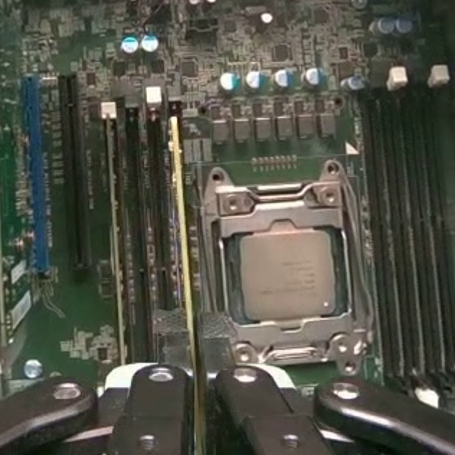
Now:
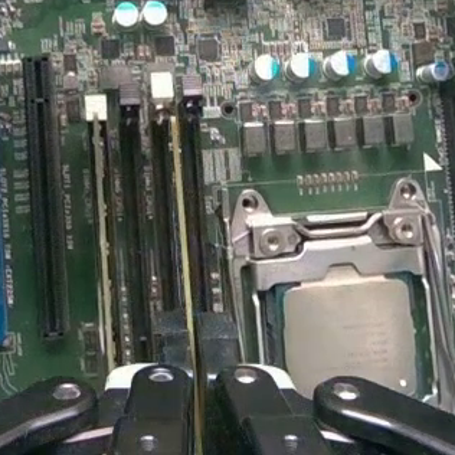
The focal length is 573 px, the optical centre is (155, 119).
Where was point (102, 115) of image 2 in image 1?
[113, 115]
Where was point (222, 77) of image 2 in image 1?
[198, 87]
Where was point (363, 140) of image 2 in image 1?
[299, 132]
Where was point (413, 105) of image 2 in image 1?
[338, 107]
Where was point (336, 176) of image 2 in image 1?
[280, 158]
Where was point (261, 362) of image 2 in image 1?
[224, 287]
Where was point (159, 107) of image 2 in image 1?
[152, 109]
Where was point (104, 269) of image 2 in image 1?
[114, 221]
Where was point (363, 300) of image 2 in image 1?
[297, 245]
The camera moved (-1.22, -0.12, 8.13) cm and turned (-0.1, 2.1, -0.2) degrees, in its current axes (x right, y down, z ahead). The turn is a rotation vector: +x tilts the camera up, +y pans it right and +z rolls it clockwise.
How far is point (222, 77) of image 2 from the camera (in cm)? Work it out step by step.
Same point in image 1: (198, 87)
Lens distortion: small
With the camera's turn undone = (198, 87) rotated by (0.1, -2.1, 0.2) degrees = (177, 86)
Shift in x = 177 − 222 = -45 px
Pixels from centre = 177 − 155 = 22 px
Depth = (focal length × move right − pixels from centre × move ahead) ÷ shift = (573 × (-1.22) − 22 × 8.13) ÷ (-45) = (-699.06 − 178.86) ÷ (-45) = -877.92 ÷ (-45) = 19.5 cm
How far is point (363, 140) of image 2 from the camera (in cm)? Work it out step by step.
Same point in image 1: (299, 132)
Lens distortion: small
With the camera's turn undone = (299, 132) rotated by (0.1, -2.1, 0.2) degrees = (277, 131)
Shift in x = 277 − 363 = -86 px
Pixels from centre = 277 − 155 = 122 px
Depth = (focal length × move right − pixels from centre × move ahead) ÷ shift = (573 × (-1.22) − 122 × 8.13) ÷ (-86) = (-699.06 − 991.86) ÷ (-86) = -1690.92 ÷ (-86) = 19.7 cm
